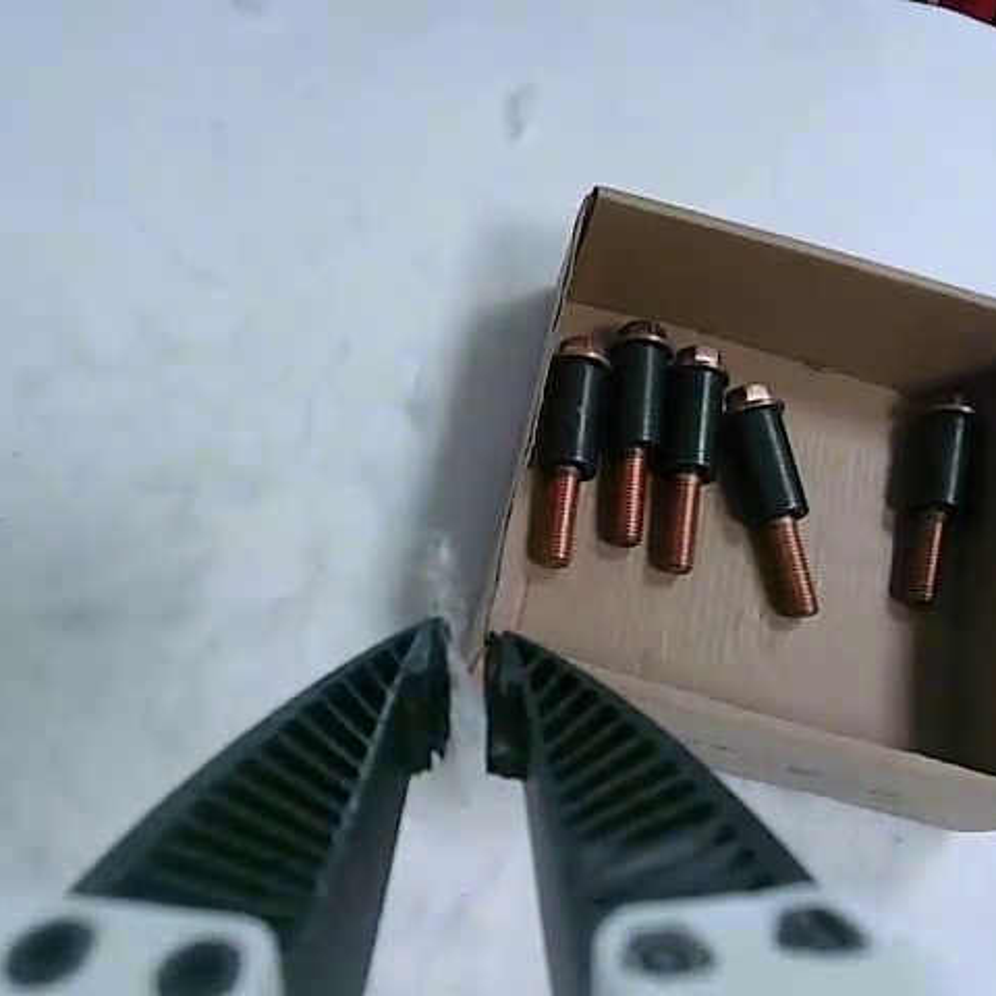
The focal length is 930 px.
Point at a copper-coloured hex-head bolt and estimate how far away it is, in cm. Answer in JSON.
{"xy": [579, 372], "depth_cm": 29.3}
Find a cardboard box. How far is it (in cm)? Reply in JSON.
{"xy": [938, 716], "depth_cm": 28.4}
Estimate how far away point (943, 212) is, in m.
0.37
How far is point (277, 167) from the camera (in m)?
0.33
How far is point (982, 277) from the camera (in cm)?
36.3
